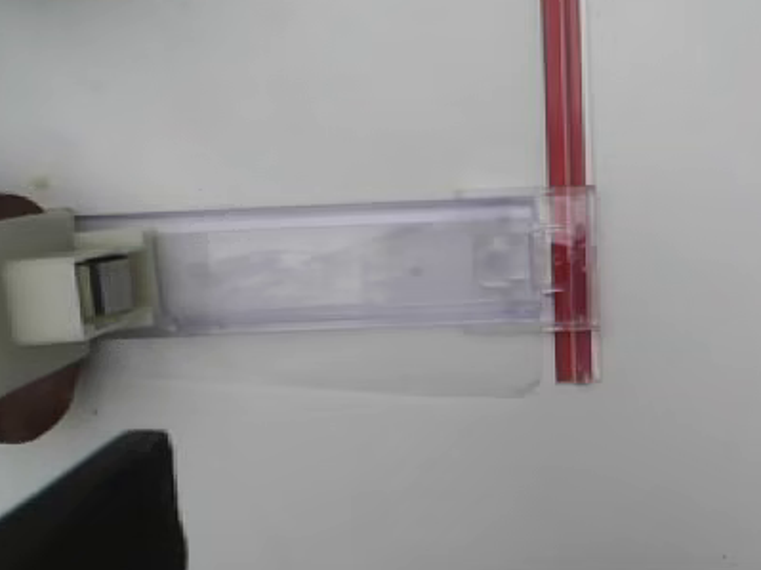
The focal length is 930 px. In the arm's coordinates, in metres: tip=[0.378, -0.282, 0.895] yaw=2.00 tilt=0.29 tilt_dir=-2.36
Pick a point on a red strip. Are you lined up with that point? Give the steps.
Red strip: pixel (563, 134)
Where the gripper would land: (544, 317)
Offset right in the picture ≈ 0.004 m
Offset up in the picture ≈ 0.049 m
Picture right, in the arm's axes = (cos(yaw), sin(yaw)) = (cos(2.00), sin(2.00)) = (-0.416, 0.909)
Picture up, in the arm's axes = (-sin(yaw), cos(yaw)) = (-0.909, -0.416)
Move = offset right · picture right + offset up · picture up = 0.004 · (-0.416, 0.909) + 0.049 · (-0.909, -0.416) = (-0.046, -0.017) m
New position = tip + move = (0.378, -0.282) + (-0.046, -0.017) = (0.332, -0.299) m
Distance to move = √((-0.046)² + (-0.017)²) = 0.049 m
Lined up (within 0.02 m)? 0.049 ≥ 0.02, so no
